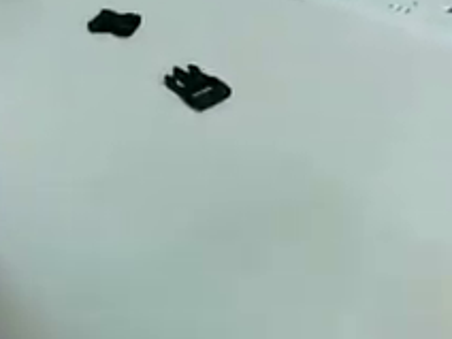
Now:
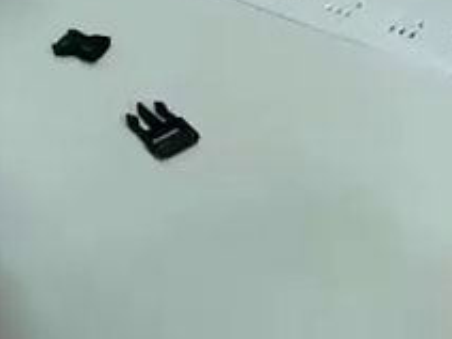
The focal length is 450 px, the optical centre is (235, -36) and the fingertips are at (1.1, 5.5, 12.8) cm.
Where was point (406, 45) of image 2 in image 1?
[402, 20]
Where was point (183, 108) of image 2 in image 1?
[214, 71]
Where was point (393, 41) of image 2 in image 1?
[391, 17]
